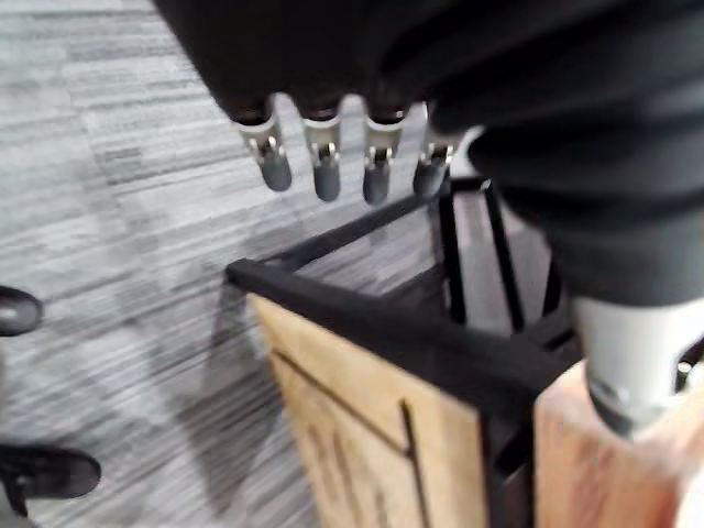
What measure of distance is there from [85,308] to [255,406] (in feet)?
1.17

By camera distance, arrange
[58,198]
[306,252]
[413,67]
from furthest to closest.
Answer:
[306,252] → [58,198] → [413,67]

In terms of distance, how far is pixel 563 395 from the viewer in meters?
0.16

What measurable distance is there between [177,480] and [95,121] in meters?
0.65

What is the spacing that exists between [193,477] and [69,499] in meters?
0.19

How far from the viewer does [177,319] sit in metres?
0.60

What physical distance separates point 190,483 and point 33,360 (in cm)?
36.0

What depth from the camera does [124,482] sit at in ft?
1.94

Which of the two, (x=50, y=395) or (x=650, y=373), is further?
(x=50, y=395)

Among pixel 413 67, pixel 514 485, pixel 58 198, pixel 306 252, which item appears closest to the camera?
pixel 413 67

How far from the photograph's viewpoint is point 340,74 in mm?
68

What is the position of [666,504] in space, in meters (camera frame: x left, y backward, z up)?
(-0.124, -0.133, -0.093)

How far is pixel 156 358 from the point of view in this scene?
0.59 metres

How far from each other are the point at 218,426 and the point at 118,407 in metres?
0.18

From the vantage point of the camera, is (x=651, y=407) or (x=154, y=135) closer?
(x=651, y=407)

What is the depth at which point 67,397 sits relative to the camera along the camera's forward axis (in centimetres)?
52.9

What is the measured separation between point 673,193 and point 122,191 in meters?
0.66

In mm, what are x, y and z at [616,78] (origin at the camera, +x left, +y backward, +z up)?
(-35, -45, 27)

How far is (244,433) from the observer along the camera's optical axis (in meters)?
0.70

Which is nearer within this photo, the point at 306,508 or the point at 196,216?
the point at 196,216

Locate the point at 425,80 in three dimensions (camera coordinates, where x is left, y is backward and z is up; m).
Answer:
(-0.012, -0.062, 0.036)

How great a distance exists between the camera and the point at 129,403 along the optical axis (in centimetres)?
57.5

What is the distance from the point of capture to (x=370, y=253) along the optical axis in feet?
2.61
